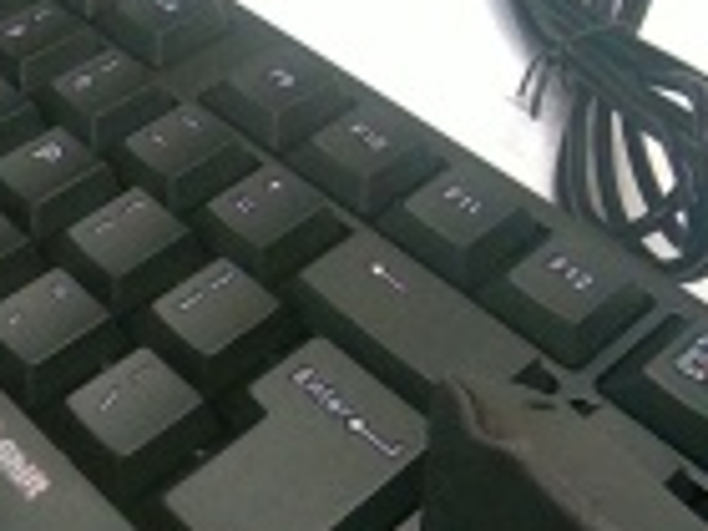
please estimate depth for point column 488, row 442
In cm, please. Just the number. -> 9
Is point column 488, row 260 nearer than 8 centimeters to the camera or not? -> No.
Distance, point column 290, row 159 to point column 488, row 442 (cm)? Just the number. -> 10
